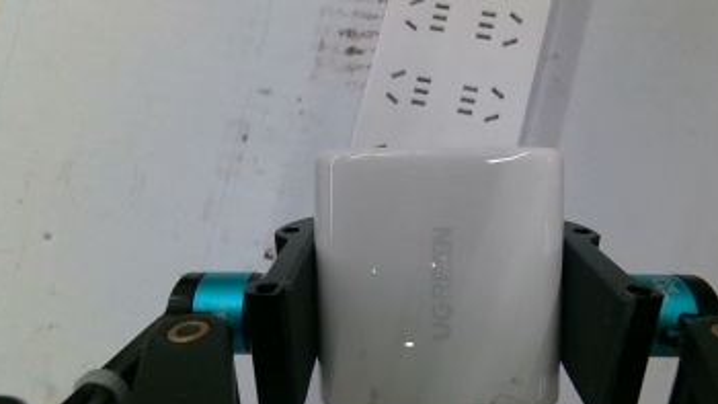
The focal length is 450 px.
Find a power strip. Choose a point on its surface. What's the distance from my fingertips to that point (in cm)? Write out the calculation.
Where the fingertips would meet: pixel (431, 254), depth ≈ 11.2 cm
Power strip: pixel (456, 56), depth ≈ 23.7 cm
Forward = object depth - fingertip depth = 23.7 - 11.2 = 12.5 cm
Right of the fingertips ≈ 2.4 cm
Down from the fingertips ≈ -10.3 cm
Straight-line distance = √(forward² + right² + down²) = √(12.5² + 2.4² + (-10.3)²) = 16.4 cm
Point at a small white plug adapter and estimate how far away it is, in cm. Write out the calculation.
Location: (442, 222)
Edges: (319, 282), (559, 279)
Span in pixels = √((559 - 319)² + (282 - 279)²) = 240 px
Real span ≈ 4.0 cm
Distance = focal length × real span / span in pixels = 450 × 4.0 / 240 = 7.5 cm
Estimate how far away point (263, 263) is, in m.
0.27
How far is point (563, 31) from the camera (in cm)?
25.9
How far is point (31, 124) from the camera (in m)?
0.30
